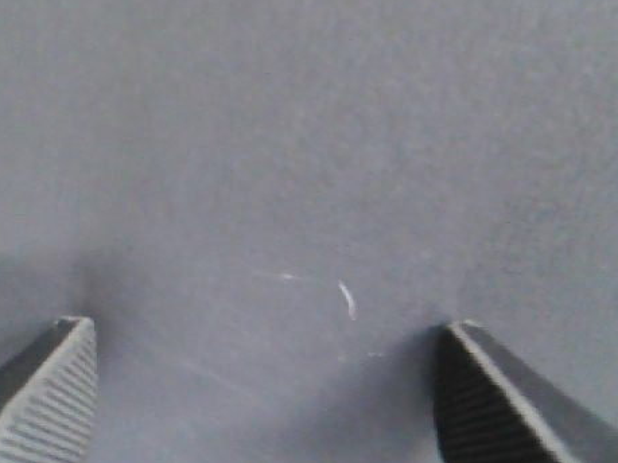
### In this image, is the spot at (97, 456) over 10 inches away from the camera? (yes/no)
No

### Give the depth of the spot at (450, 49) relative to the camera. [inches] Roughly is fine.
4 inches

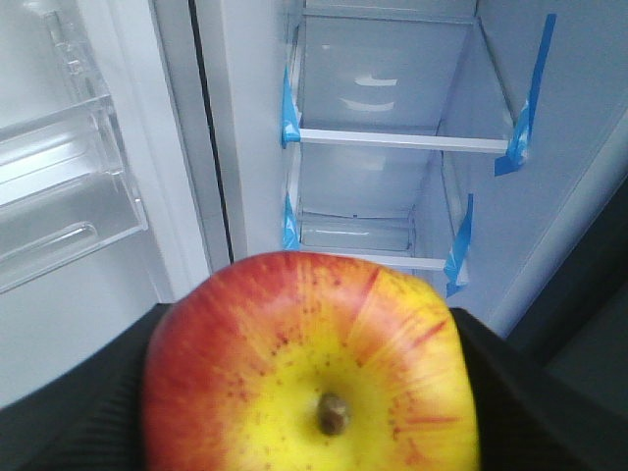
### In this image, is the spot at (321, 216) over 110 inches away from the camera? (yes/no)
No

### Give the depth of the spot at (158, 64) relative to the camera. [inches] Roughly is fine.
12 inches

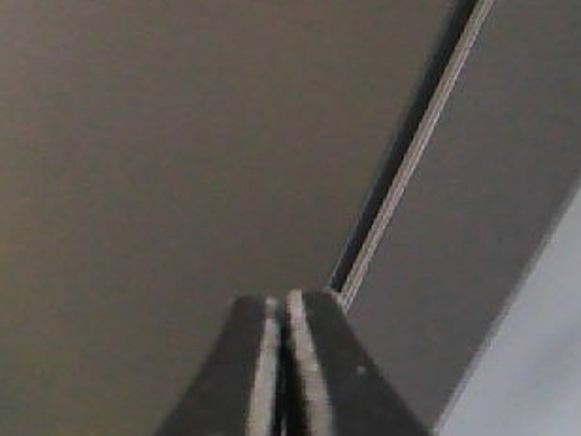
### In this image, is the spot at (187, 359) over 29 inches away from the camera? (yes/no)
No

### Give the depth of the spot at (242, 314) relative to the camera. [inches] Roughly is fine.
4 inches

